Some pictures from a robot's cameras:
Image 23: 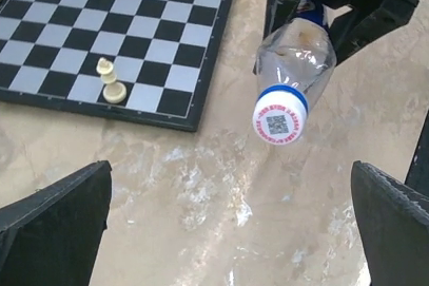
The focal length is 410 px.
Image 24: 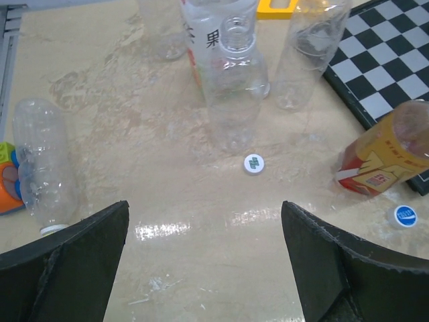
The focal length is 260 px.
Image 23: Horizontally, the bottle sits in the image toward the right.
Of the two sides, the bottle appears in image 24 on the right.
